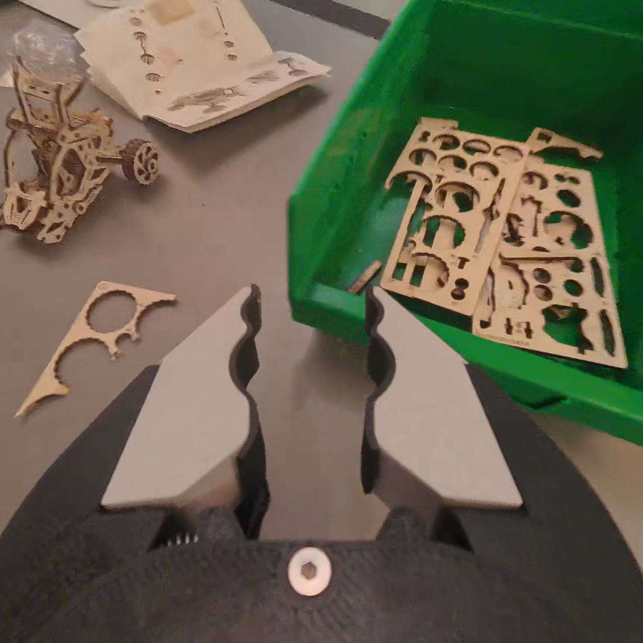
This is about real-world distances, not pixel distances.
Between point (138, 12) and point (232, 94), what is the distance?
0.12 meters

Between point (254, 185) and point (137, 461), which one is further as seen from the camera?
point (254, 185)

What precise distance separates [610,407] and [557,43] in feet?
0.94

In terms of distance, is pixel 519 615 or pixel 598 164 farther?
pixel 598 164

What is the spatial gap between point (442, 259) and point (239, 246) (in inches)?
5.63

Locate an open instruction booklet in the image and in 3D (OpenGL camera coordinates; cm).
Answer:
[201, 52], at (-11.6, 26.1, -34.7)

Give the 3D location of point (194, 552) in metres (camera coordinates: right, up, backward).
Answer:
(-0.018, -0.033, -0.051)

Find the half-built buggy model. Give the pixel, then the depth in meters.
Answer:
[62, 168], 0.249 meters

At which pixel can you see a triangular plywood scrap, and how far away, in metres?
[99, 335], 0.220 metres

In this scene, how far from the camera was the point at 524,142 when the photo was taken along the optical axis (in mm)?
312

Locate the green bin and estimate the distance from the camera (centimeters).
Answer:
(535, 47), 28.9 centimeters

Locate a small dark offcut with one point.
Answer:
(363, 277)

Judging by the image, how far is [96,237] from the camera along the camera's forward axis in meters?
0.26

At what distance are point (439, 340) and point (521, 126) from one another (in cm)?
32.9

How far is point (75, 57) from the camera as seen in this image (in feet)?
1.20

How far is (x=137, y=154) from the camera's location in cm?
26.2

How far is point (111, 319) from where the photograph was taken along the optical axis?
0.23 meters

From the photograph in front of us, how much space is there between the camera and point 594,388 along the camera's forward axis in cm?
16.4

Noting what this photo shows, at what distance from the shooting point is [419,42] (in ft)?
0.91

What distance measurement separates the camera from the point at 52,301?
0.776 feet

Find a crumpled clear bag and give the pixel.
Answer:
[39,47]

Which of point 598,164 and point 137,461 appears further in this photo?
point 598,164

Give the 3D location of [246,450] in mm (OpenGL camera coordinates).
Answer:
(-15, -25, -70)
